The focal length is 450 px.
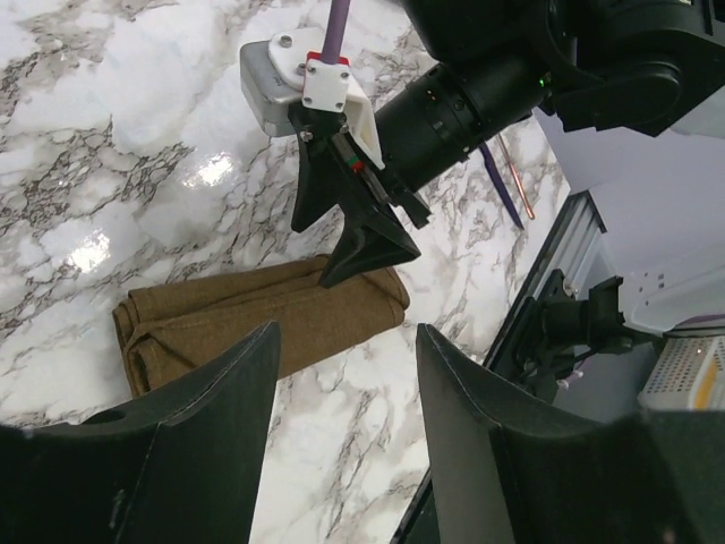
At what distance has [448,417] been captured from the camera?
0.310ft

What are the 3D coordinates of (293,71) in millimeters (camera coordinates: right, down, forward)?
(-32, -93, 199)

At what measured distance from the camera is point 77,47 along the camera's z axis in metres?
0.30

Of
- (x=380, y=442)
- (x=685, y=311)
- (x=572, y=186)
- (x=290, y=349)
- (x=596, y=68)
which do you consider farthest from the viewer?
(x=572, y=186)

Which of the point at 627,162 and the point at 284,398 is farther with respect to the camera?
the point at 627,162

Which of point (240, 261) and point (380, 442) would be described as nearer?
point (240, 261)

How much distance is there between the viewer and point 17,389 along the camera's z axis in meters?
0.25

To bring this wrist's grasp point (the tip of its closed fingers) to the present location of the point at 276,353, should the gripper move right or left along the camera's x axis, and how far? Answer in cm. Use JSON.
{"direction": "left", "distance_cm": 2.2}

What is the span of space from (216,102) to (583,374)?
657 millimetres

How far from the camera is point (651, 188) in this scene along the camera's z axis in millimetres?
746

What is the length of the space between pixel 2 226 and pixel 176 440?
272 millimetres

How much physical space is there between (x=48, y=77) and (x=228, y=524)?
320 mm

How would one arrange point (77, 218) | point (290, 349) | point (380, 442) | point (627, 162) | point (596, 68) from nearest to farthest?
point (596, 68)
point (77, 218)
point (290, 349)
point (380, 442)
point (627, 162)

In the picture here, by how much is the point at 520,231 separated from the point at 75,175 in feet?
1.81

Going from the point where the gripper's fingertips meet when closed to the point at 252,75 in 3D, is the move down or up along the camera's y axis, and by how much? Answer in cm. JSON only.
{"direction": "up", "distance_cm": 11.1}

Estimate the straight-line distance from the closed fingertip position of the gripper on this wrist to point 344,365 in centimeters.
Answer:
26.7

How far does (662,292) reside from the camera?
465 mm

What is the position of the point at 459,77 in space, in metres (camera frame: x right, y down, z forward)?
(0.053, -0.113, 0.249)

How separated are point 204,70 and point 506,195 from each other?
1.426 feet

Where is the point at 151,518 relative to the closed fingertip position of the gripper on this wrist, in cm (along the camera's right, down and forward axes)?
(-2.5, 1.7, -8.4)

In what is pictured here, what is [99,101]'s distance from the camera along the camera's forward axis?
30.4cm

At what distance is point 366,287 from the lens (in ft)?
1.34

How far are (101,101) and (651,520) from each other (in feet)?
1.21

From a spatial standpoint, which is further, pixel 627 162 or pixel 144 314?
pixel 627 162

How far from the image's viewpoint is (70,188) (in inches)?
11.25

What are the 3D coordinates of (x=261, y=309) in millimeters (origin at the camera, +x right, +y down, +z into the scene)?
(-78, 24, 334)

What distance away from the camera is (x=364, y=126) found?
223 millimetres
